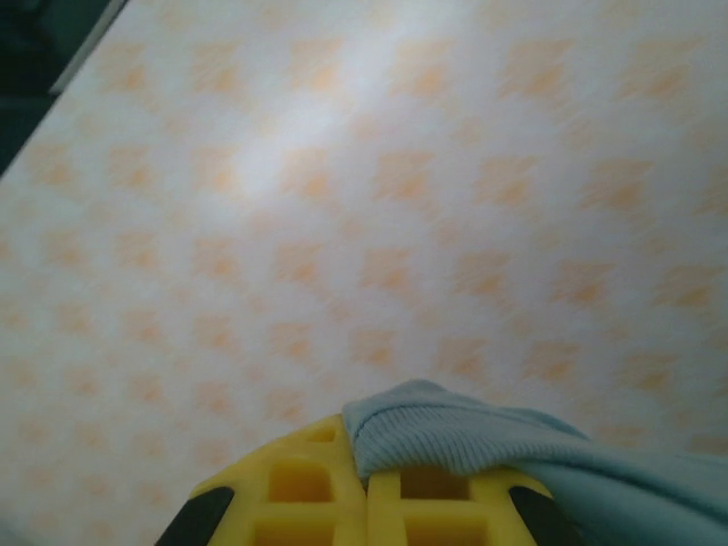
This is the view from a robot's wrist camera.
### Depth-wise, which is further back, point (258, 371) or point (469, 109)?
point (258, 371)

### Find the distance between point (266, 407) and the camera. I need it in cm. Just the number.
54.6

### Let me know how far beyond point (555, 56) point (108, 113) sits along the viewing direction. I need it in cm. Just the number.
8.2

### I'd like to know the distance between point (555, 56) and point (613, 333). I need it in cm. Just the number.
26.6

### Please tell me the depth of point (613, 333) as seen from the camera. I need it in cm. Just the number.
43.8

